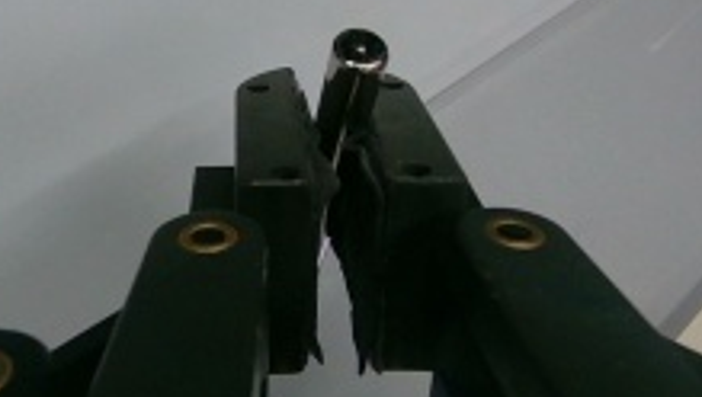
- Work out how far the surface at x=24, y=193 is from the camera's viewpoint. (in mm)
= 122
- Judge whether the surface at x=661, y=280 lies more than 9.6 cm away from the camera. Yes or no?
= Yes.
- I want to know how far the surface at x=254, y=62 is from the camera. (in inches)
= 6.0
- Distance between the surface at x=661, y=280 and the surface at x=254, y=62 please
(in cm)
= 10.3
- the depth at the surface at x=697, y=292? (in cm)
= 16.8
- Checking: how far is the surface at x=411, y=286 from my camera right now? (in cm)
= 8.6
